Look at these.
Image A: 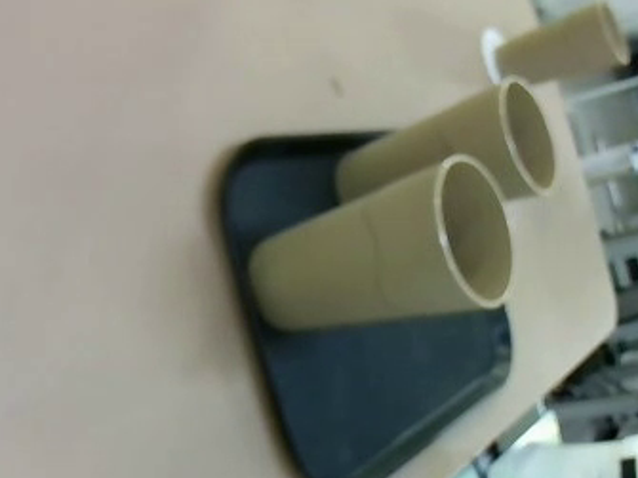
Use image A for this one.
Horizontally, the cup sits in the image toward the right.
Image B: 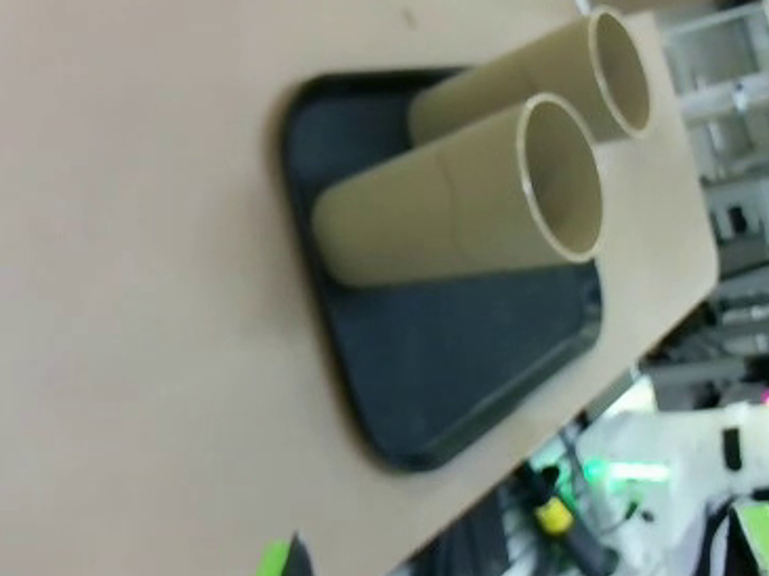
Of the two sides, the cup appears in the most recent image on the right.
